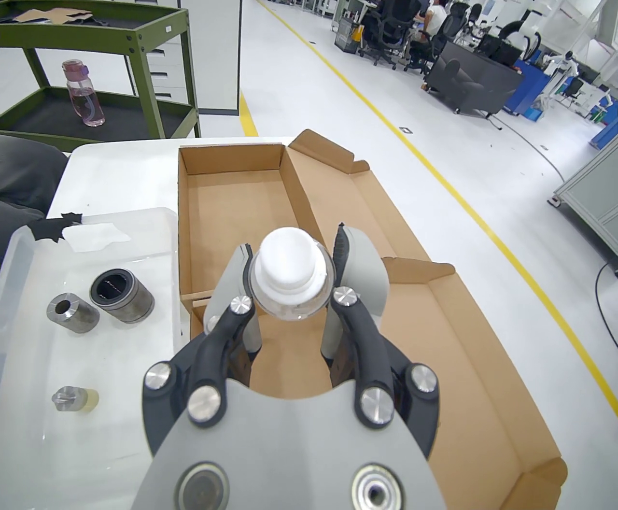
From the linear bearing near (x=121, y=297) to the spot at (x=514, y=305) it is 1.75 metres.
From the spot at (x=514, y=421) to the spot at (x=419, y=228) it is 1.25 metres.
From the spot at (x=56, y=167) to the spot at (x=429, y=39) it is 4.69 metres.
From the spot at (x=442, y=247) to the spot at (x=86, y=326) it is 1.58 metres.
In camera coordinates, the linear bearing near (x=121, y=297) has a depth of 0.27 metres.
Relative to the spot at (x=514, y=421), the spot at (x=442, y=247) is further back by 1.06 metres.
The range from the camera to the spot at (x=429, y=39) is 3.21 metres.
